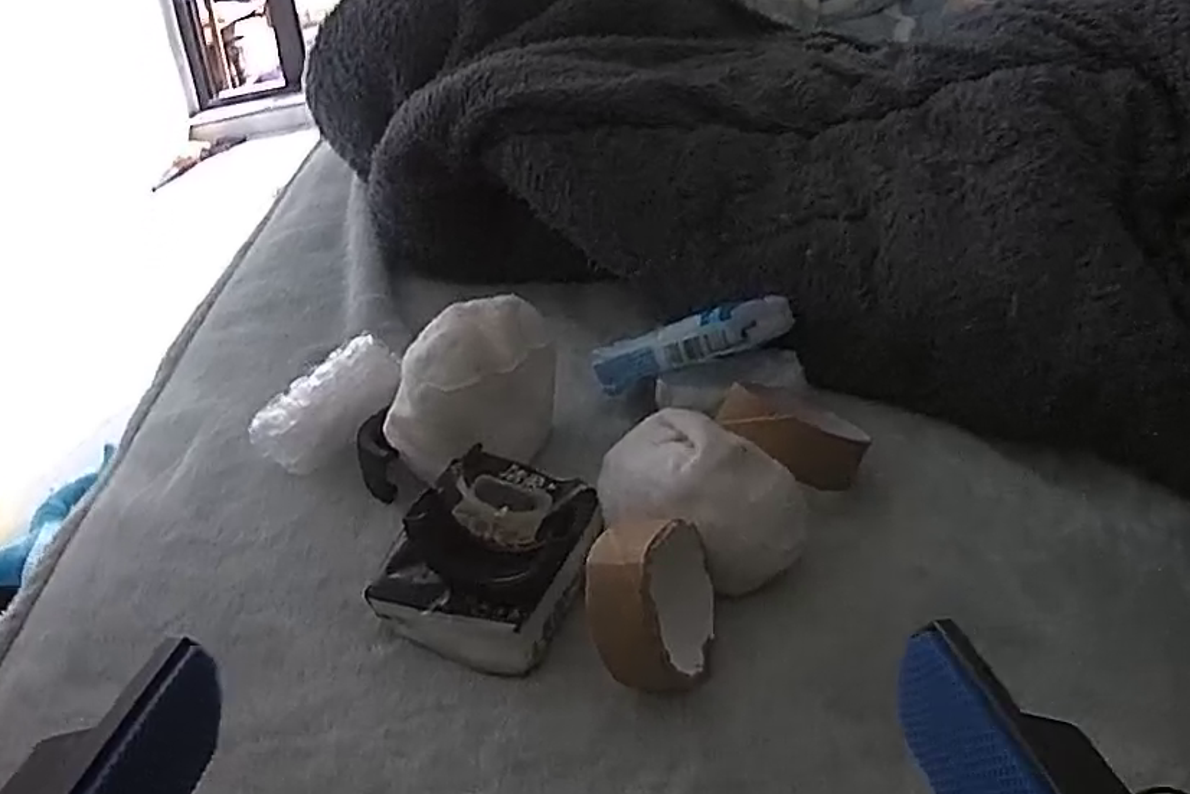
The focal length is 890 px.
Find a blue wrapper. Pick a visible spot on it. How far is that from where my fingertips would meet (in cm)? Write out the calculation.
Where the fingertips would meet: at (568, 627), depth ≈ 12.9 cm
Blue wrapper: at (690, 329), depth ≈ 32.8 cm
Ahead = object depth − fingertip depth = 32.8 − 12.9 = 19.9 cm
Right of the fingertips ≈ 4.7 cm
Down from the fingertips ≈ -5.7 cm
Distance = √(ahead² + right² + down²) = √(19.9² + 4.7² + (-5.7)²) = 21.2 cm
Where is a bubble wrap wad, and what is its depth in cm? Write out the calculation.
Position in the image: (323, 405)
Edge pixels: (268, 460), (396, 352)
Span in the image = √((396 − 268)² + (460 − 352)²) = 167 px
Real span ≈ 6.7 cm
Distance from the camera = focal length × real span ÷ span in the image = 890 × 6.7 ÷ 167 = 35.7 cm
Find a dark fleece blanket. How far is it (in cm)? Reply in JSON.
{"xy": [993, 221], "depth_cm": 32.4}
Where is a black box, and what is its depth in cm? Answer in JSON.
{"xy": [489, 567], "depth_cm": 26.1}
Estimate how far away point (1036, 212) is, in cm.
31.4
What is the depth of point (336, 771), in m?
0.22
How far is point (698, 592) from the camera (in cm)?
25.1
